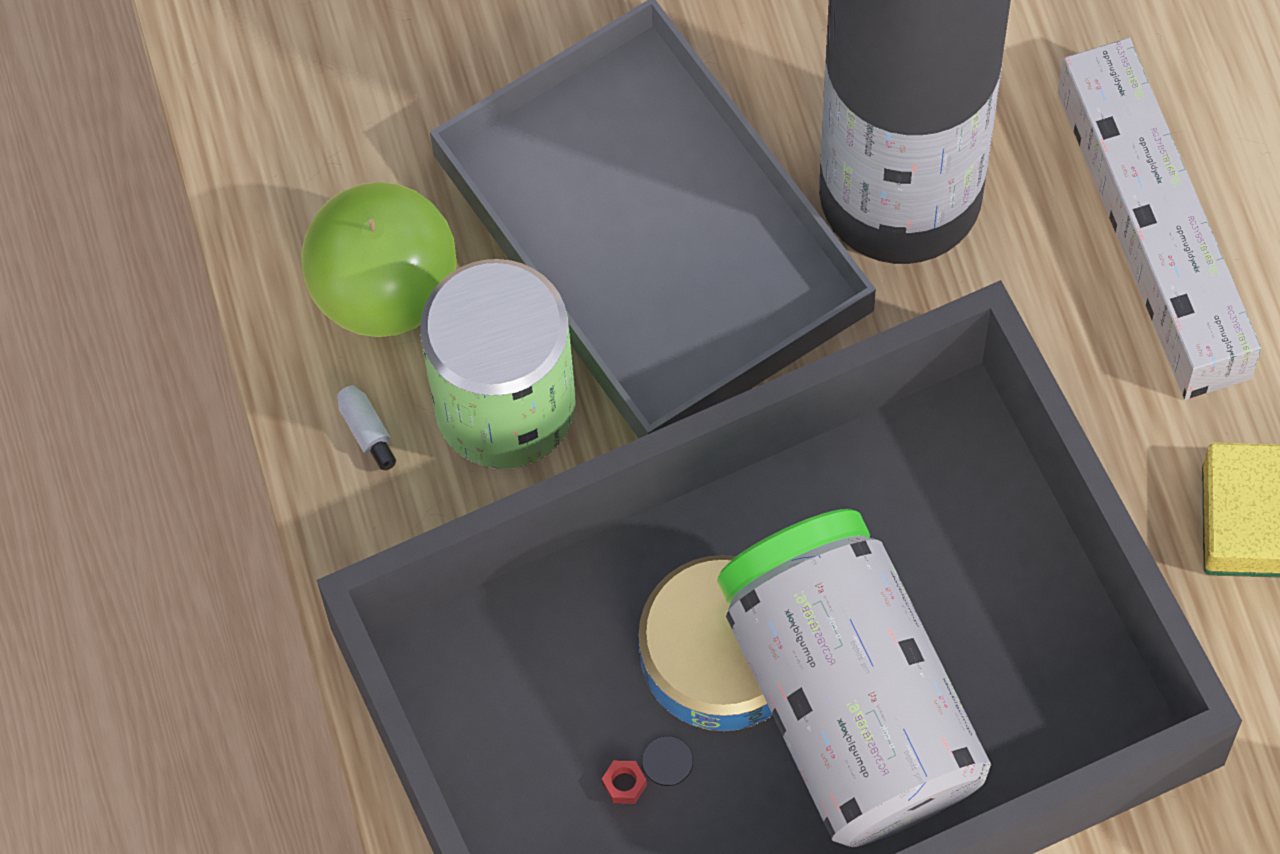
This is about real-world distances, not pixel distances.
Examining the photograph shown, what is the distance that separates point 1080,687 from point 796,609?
0.611 feet

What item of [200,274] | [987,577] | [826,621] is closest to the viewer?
[826,621]

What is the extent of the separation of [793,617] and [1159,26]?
17.61 inches

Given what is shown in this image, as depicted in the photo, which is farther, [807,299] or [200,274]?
[200,274]

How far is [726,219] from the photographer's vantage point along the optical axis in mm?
2101

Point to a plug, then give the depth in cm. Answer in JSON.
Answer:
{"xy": [366, 426], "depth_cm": 204.7}

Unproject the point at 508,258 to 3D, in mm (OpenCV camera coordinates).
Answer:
(-70, -90, 2097)

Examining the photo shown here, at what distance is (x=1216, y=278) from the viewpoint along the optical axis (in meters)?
2.039

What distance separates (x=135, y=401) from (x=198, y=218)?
705mm

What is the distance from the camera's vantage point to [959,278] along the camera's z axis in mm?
2089

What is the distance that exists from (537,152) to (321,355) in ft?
0.533

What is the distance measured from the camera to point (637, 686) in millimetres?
2004

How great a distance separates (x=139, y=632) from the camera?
8.969 ft

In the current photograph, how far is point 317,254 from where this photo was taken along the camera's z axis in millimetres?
2033

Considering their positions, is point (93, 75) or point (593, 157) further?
point (93, 75)

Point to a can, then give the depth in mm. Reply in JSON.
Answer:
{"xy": [499, 363], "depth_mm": 1956}

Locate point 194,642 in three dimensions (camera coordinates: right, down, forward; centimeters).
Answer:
(-30.9, 15.0, 273.0)

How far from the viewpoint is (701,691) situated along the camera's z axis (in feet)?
6.450

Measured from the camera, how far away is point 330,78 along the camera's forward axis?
2141mm
